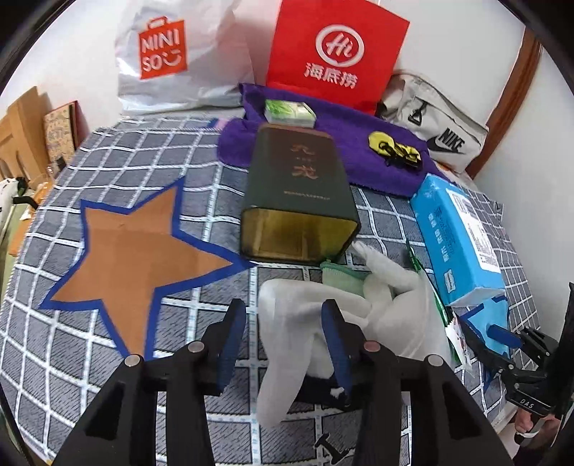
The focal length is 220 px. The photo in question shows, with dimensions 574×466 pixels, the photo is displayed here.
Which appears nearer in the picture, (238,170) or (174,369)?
(174,369)

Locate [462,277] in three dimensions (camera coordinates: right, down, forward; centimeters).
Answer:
(17.5, 2.8, 16.2)

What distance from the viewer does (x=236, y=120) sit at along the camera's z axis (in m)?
0.21

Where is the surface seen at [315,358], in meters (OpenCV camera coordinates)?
(0.020, 0.069, 0.126)

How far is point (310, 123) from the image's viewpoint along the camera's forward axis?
30.6cm

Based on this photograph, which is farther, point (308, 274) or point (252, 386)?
point (308, 274)

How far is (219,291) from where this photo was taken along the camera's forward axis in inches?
6.09

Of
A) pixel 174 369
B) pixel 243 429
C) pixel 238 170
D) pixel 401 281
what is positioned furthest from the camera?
pixel 238 170

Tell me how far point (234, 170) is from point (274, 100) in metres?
0.18

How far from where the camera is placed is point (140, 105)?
262mm

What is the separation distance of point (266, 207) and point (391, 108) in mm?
432

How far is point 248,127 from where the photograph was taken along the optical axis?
220mm

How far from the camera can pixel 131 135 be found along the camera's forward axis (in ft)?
0.76

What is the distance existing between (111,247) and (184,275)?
78 mm

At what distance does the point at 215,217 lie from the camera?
18.8cm

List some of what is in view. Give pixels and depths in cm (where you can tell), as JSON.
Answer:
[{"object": "checked bedspread", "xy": [201, 201], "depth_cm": 19.5}, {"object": "purple towel", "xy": [341, 143]}, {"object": "small green pouch", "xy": [341, 278], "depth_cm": 17.3}, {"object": "white cloth glove", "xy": [287, 323], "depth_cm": 12.7}, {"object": "small card pack", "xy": [289, 113], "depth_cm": 29.2}, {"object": "dark green tin", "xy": [301, 201], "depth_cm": 13.4}]

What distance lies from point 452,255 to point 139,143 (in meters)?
0.41

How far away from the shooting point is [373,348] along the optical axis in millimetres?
72
